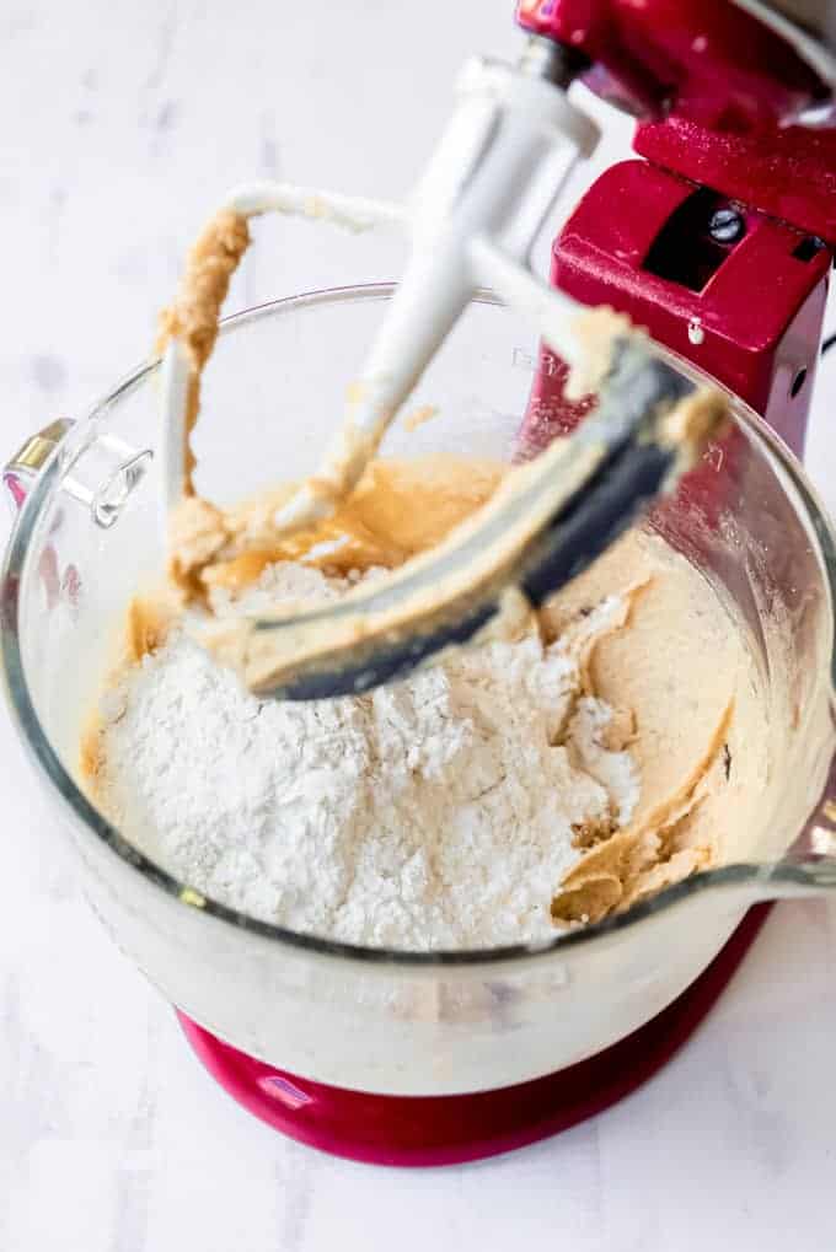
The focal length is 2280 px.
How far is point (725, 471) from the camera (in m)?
0.728
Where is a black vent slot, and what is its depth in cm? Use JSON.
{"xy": [690, 243], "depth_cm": 71.2}
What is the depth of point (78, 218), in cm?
93.9
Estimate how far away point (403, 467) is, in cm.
77.9
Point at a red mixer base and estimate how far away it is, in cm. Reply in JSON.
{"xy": [469, 1111], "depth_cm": 69.3}
